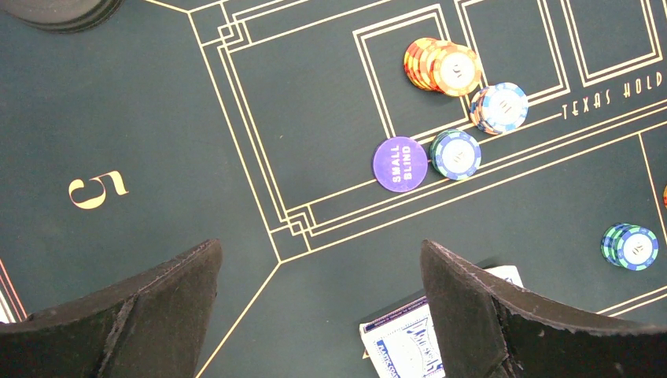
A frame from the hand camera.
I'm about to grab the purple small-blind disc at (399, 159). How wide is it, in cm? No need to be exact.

5

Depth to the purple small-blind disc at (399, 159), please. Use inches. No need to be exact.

11

